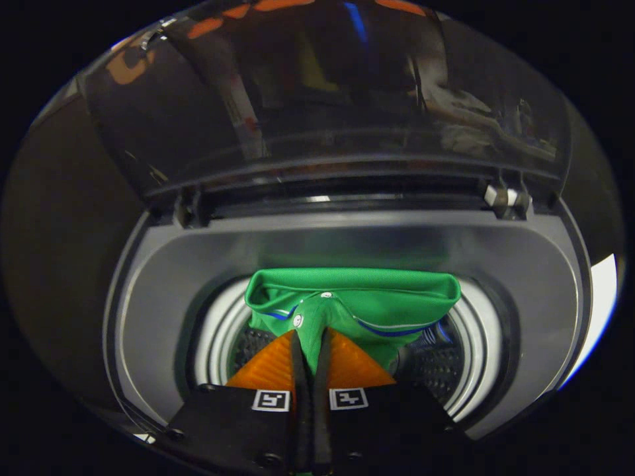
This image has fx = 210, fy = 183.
**Question:** is the camera less than 210 mm away from point (412, 330)
(Y/N)
**Answer:** Y

**Question:** How far apart, point to point, are point (397, 326) and point (245, 380)? (in millimetres)
**Answer:** Roughly 118 mm.

**Question:** Could you estimate how far point (323, 379) is from the camera? (in millimetres)
**Answer:** Around 80 mm.

**Question:** Quick one: depth of point (311, 335)? (in millimetres)
**Answer:** The camera is 124 mm from point (311, 335).

**Question:** Which lies at a shorter distance from the camera: point (397, 326) or point (370, 361)?
**Answer:** Closer: point (370, 361)

**Question:** Distance from point (336, 313) to point (370, 361)? (in millimetres)
**Answer:** They're about 54 mm apart.

**Question:** Point (412, 330) is how far from point (311, 335)? (in millimetres)
**Answer:** About 84 mm apart.

**Question:** Can you see whether point (245, 380) or point (336, 313) is farther from the camera?
**Answer:** My answer is point (336, 313).

